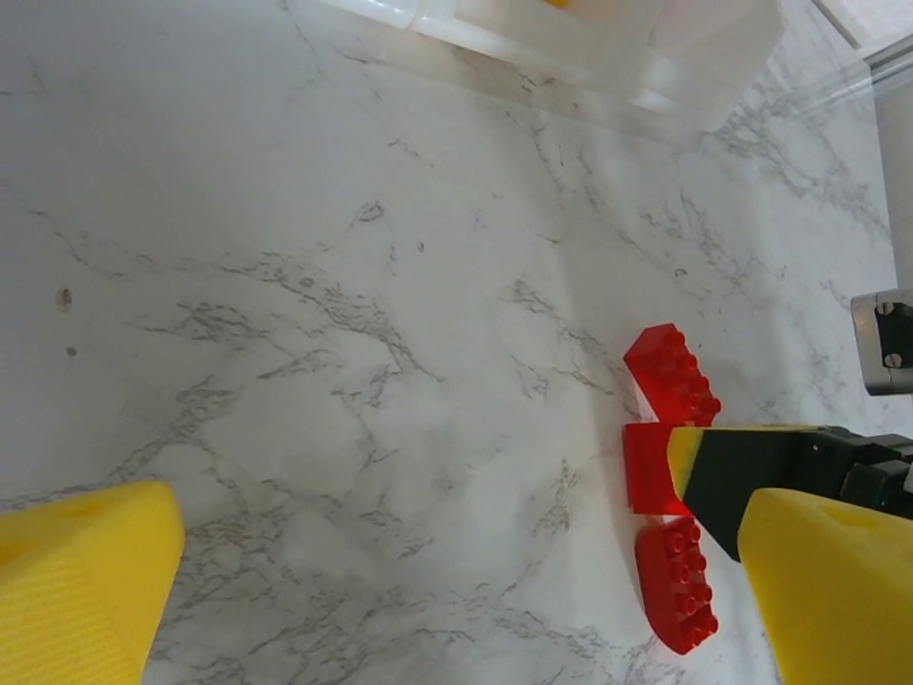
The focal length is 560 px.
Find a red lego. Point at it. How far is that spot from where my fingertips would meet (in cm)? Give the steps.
Where the fingertips would meet: at (460, 514), depth ≈ 9.5 cm
Red lego: at (676, 591), depth ≈ 28.4 cm
Forward = object depth - fingertip depth = 28.4 - 9.5 = 18.9 cm
Right of the fingertips ≈ 11.3 cm
Down from the fingertips ≈ 9.9 cm
Straight-line distance = √(forward² + right² + down²) = √(18.9² + 11.3² + 9.9²) = 24.1 cm
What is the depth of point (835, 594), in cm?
7.3
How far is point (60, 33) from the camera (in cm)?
18.1
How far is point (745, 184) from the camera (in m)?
0.444
